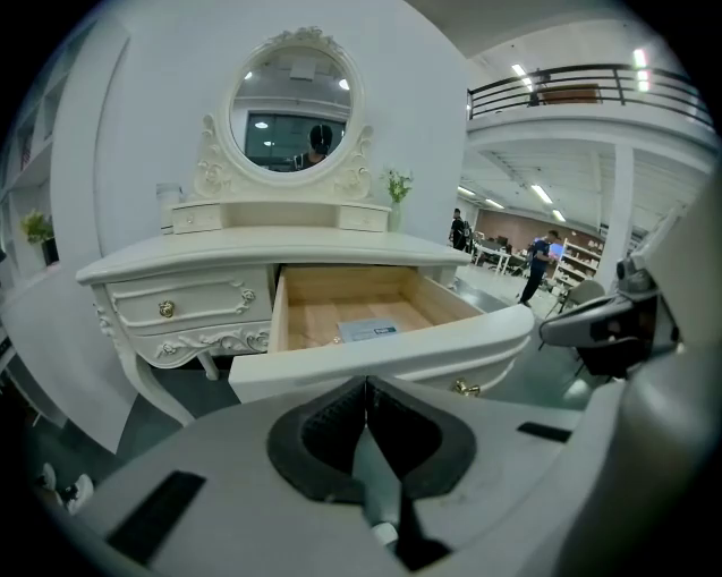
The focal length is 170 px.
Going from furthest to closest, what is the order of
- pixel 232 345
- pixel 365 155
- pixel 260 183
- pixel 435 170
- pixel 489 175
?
pixel 489 175 → pixel 435 170 → pixel 365 155 → pixel 260 183 → pixel 232 345

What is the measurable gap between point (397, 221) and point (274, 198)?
464mm

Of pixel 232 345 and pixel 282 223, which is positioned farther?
pixel 282 223

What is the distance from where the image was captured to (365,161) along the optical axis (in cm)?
56.7

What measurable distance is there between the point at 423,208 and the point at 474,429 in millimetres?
898

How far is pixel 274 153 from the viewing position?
1.567 ft

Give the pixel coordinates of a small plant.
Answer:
(397, 184)

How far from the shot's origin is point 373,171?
609 mm

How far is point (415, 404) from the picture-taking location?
0.223ft

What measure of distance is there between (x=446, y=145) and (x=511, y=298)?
293.7 centimetres

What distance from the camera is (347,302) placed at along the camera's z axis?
38.4 centimetres

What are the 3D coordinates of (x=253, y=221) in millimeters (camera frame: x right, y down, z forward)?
(-368, -231, 505)

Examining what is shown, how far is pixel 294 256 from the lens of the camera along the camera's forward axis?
0.266 m

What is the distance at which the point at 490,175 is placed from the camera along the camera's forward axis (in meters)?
2.946

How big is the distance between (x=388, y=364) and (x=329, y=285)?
0.934 feet

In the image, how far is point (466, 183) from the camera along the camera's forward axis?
3.746 metres

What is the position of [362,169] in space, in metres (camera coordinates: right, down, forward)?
(0.005, -0.458, 0.576)

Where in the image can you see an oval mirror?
[294,108]

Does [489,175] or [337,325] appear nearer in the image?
[337,325]
